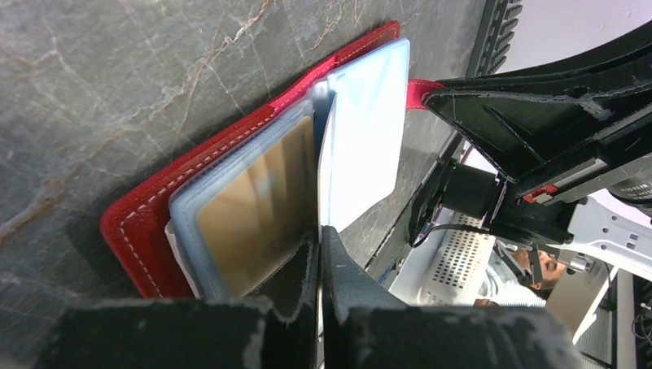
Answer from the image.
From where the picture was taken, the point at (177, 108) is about 9 cm away.
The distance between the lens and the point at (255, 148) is 10 cm.
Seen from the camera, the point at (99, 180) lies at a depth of 8 cm.
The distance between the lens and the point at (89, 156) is 7 cm.
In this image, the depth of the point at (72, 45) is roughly 6 cm.
